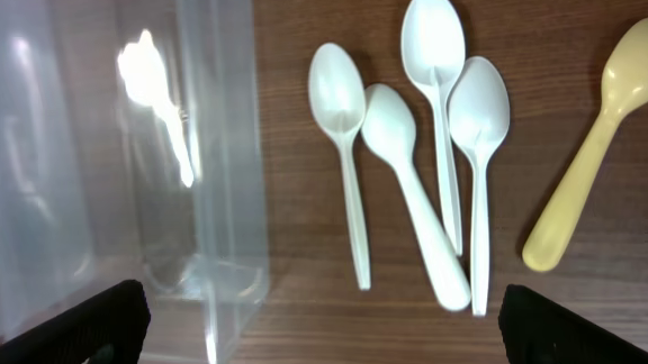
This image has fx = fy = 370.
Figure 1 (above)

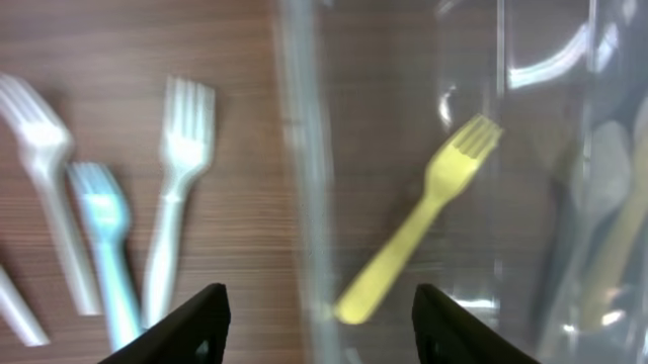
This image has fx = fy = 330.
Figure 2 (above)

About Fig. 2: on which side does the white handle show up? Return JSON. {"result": "left"}
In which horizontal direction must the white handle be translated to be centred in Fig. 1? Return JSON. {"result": "left"}
